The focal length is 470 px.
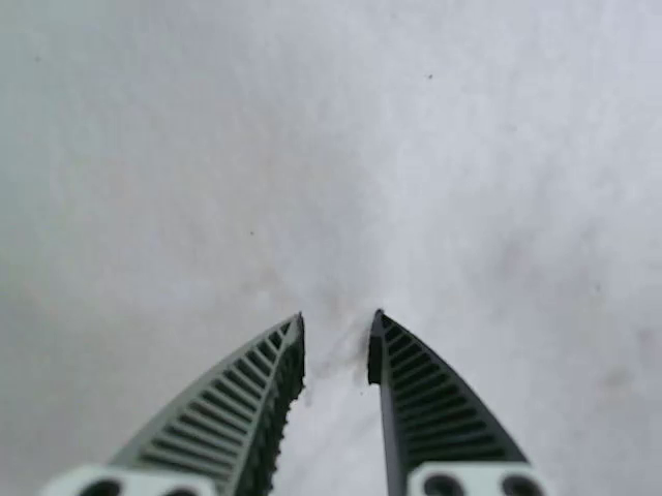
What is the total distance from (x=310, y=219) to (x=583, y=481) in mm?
112

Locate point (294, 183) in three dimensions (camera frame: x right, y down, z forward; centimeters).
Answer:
(-0.7, -1.5, 12.2)

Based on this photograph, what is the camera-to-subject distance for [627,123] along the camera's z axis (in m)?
0.117

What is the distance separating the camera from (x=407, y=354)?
0.359ft

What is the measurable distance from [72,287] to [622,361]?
0.152m

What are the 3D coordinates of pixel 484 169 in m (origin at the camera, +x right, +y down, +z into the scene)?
(0.042, -0.018, 0.120)

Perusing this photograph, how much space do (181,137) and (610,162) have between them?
4.28 inches

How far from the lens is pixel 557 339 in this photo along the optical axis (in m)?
0.129

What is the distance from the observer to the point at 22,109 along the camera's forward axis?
4.64 inches

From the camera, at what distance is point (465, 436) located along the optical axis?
0.281ft

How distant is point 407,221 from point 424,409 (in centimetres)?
4.9

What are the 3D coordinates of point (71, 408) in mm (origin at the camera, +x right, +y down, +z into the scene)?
(-72, 48, 136)

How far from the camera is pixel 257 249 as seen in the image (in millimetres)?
126

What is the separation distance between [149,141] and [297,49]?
4.4 cm

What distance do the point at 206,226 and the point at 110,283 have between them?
0.031 meters

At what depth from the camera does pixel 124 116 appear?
0.389ft

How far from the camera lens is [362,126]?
119mm

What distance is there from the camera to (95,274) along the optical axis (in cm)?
12.8
